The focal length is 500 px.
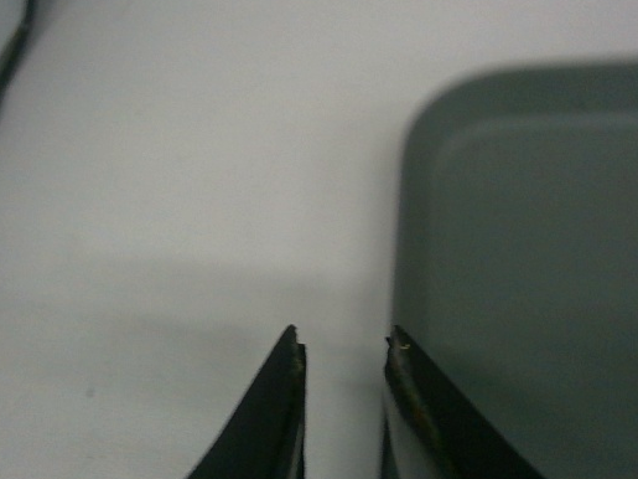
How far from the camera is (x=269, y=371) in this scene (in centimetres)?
8.3

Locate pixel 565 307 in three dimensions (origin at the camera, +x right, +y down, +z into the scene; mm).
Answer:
(64, 18, 132)

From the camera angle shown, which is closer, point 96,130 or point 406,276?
point 406,276

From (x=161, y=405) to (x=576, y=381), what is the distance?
0.114 metres

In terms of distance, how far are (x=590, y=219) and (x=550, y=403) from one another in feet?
0.176

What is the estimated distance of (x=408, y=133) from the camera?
15.3 cm

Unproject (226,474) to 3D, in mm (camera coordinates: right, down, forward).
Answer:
(-12, 31, 65)

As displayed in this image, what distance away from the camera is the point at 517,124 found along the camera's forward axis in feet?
0.525

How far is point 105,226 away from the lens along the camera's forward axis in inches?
7.17

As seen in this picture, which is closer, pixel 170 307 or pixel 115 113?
pixel 170 307

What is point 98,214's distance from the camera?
0.186 m

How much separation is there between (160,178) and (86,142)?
0.045 m

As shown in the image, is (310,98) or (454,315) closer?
(454,315)

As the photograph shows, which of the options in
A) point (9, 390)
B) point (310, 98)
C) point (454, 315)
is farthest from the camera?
point (310, 98)

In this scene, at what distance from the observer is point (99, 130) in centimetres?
20.7

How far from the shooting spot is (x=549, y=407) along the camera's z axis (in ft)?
0.398

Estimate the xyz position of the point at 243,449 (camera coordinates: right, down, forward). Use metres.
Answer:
(-0.010, 0.029, 0.068)

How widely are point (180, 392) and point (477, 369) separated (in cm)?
8.5

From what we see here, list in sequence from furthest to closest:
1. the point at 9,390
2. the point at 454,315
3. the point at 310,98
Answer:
1. the point at 310,98
2. the point at 9,390
3. the point at 454,315

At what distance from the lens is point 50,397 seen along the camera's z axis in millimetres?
157

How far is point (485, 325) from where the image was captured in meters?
0.133

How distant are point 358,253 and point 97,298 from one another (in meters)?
0.091
